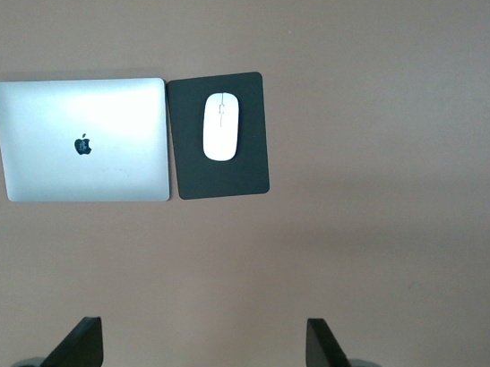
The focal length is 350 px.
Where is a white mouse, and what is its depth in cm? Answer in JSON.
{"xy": [221, 105], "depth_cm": 58.7}
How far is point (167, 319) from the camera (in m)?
0.68
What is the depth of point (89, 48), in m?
0.59
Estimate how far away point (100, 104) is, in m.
0.60
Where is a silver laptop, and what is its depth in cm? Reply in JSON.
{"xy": [82, 140], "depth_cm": 61.1}
